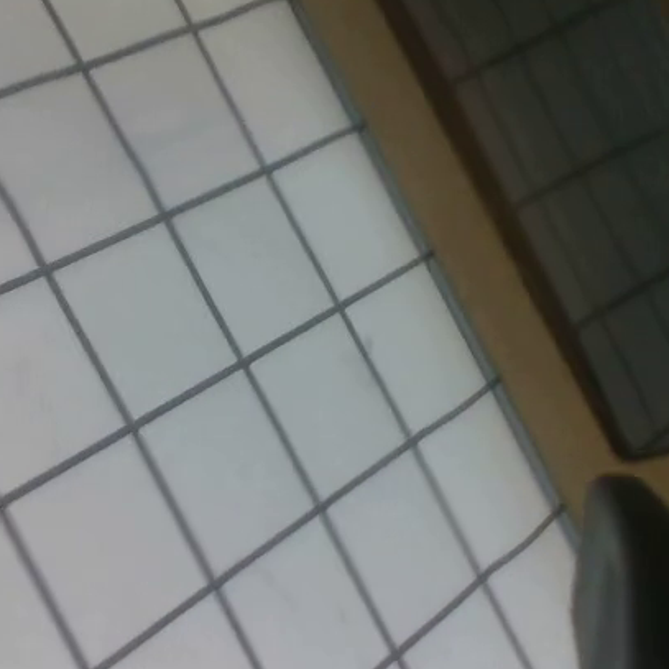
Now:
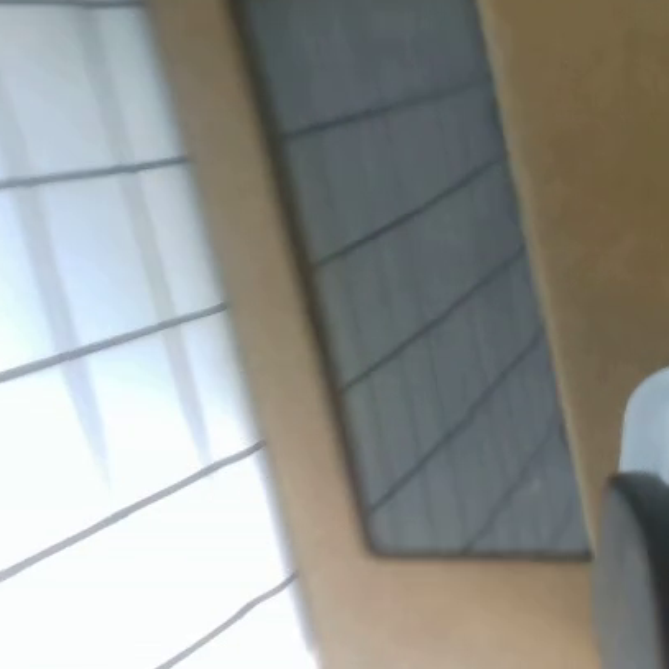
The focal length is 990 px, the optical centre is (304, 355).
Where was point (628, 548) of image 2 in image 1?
on the gripper
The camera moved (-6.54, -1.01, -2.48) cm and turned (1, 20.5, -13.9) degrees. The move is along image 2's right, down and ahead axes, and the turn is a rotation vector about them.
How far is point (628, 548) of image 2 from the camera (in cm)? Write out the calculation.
Same point in image 1: it moves with the camera, so can't triangulate
Estimated depth ≈ 9.0 cm
